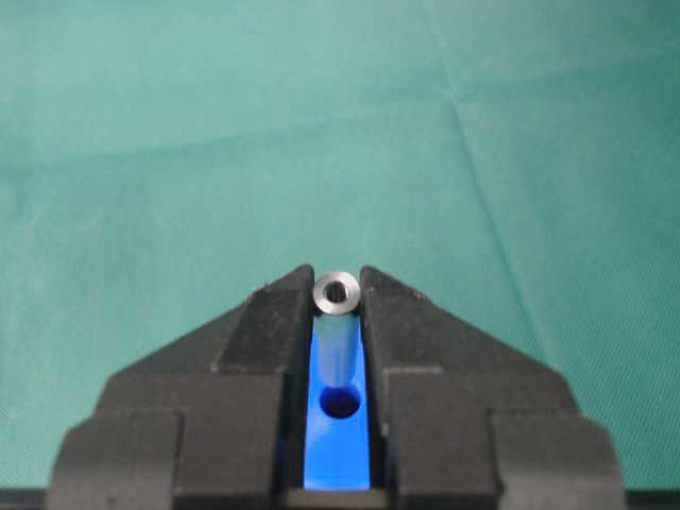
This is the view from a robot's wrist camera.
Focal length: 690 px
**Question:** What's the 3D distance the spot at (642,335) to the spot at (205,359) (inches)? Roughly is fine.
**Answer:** That's roughly 9 inches.

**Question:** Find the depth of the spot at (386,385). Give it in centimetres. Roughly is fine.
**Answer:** I'd estimate 10 centimetres.

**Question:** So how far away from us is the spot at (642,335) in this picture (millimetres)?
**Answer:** I'd say 277 millimetres.

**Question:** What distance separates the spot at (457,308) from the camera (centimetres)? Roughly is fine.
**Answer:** About 29 centimetres.

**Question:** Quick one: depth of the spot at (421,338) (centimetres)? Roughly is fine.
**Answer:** Close to 11 centimetres.

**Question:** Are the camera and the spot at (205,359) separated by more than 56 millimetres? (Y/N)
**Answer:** Y

